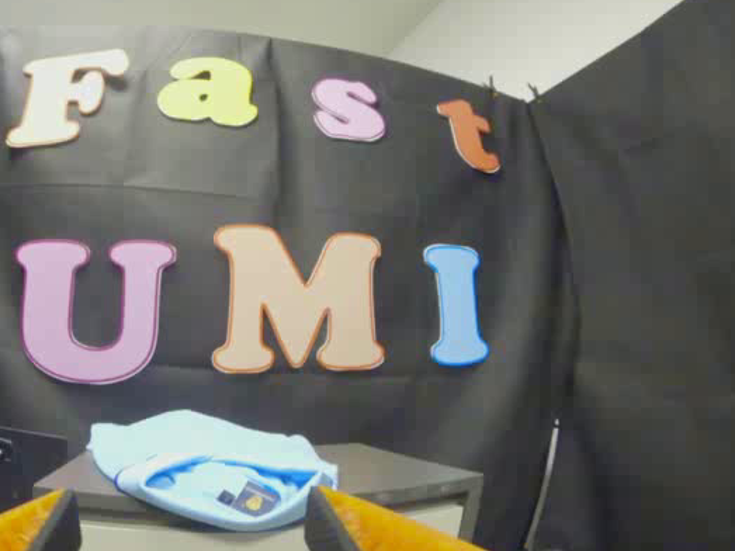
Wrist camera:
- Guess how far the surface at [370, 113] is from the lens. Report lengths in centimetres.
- 100.9 cm.
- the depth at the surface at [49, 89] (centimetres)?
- 73.3 cm.
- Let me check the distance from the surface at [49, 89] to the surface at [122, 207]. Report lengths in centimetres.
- 38.8 cm.
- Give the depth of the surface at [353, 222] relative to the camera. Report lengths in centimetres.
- 89.8 cm.
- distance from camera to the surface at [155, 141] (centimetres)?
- 79.0 cm.
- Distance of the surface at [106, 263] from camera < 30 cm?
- No.
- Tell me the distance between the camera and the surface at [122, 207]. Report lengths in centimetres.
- 73.0 cm.
